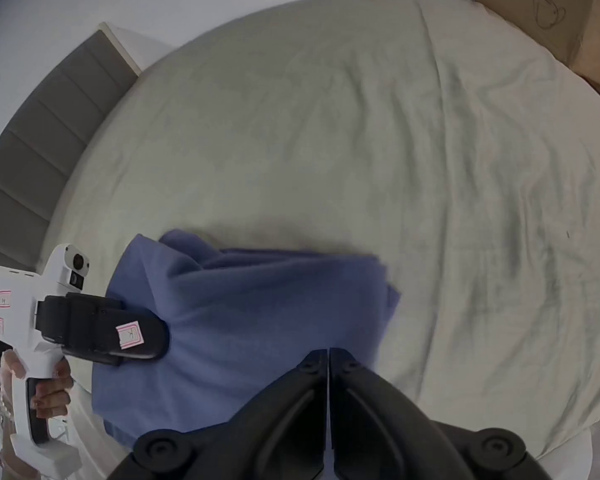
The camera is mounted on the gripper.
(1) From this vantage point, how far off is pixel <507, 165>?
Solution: Close to 15.7 cm.
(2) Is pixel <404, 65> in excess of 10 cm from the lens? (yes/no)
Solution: yes
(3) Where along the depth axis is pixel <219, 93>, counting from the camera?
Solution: It's about 33.4 cm away.
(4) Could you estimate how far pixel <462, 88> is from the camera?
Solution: About 20.5 cm.
